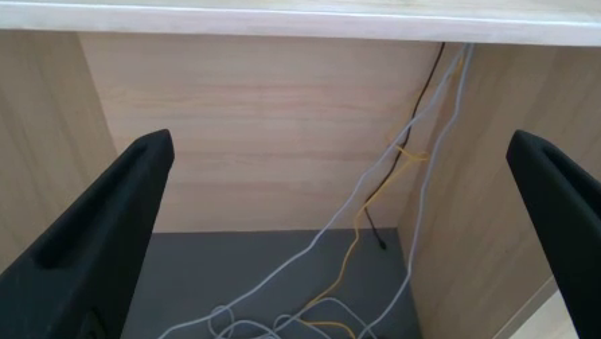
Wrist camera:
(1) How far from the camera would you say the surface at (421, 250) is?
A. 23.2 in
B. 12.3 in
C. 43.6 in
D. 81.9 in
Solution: C
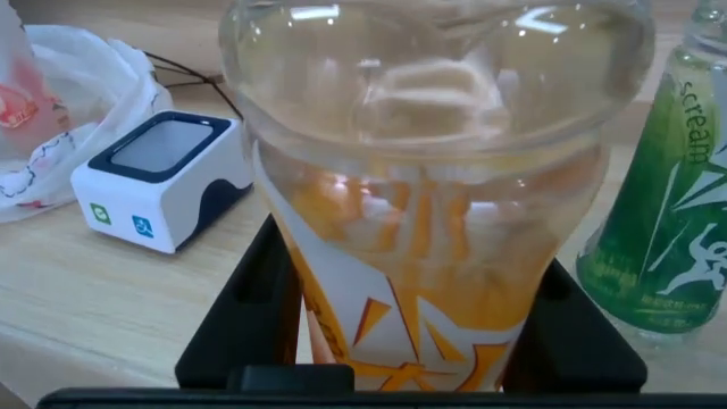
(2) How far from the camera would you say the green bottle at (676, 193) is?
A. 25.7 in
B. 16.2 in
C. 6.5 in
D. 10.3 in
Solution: C
